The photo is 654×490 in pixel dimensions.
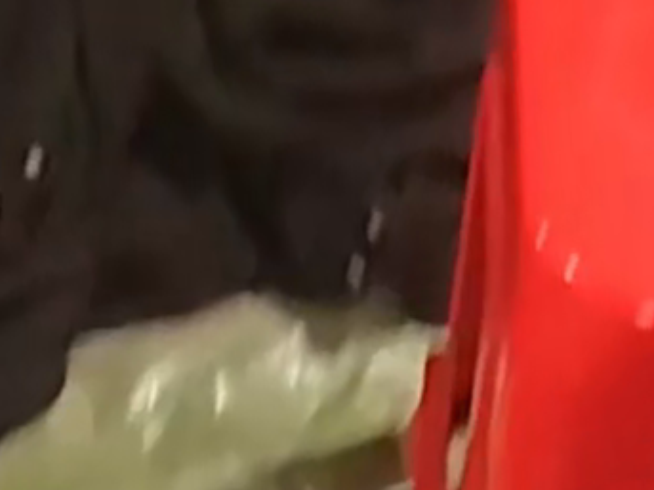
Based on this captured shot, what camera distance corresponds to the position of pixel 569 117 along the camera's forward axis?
579 millimetres

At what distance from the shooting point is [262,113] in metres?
1.104

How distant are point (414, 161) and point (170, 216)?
0.191 metres

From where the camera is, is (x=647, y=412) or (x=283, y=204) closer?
(x=647, y=412)

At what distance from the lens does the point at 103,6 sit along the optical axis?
1.111 metres

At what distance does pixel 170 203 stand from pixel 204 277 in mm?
64

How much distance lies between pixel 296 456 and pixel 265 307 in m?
0.141

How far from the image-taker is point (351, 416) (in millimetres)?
1120

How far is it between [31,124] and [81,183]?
5.6 centimetres

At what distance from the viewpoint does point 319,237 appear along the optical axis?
111.5 centimetres

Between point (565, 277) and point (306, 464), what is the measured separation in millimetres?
562

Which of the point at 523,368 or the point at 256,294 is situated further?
the point at 256,294

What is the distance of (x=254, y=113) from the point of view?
3.624ft

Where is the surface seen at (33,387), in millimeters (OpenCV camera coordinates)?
(-222, 109, 1140)

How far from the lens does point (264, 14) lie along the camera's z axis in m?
1.101

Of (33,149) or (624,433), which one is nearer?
(624,433)

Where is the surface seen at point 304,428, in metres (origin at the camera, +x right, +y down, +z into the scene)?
(-0.017, 0.137, 1.106)

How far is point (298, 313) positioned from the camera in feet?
3.832

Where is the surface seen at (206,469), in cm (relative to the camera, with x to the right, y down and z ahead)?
(-8.7, 16.3, 107.3)

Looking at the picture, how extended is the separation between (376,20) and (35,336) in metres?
0.350

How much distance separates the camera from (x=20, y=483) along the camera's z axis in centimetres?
109.3
